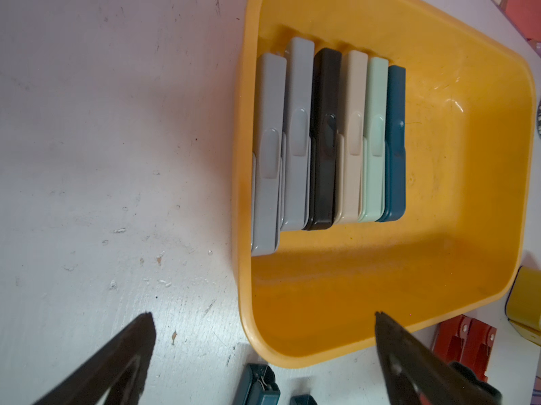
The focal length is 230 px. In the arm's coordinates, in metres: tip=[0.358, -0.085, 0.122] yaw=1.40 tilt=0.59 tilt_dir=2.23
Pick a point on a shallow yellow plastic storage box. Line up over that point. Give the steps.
Shallow yellow plastic storage box: at (427, 266)
Where the gripper would land: (208, 256)
Gap right in the picture ~ 0.276 m
Gap up in the picture ~ -0.041 m
Picture right, in the arm's axes = (cos(yaw), sin(yaw)) = (cos(1.40), sin(1.40)) = (0.170, 0.985)
Picture up, in the arm's axes = (-sin(yaw), cos(yaw)) = (-0.985, 0.170)
Move = gap right * picture right + gap up * picture up = 0.276 * (0.170, 0.985) + (-0.041) * (-0.985, 0.170) = (0.087, 0.265) m
New position = tip + move = (0.358, -0.085) + (0.087, 0.265) = (0.445, 0.180) m
Distance to move = sqrt(0.087**2 + 0.265**2) = 0.279 m
Lined up before the move (within 0.02 m)? 0.279 >= 0.02, so no
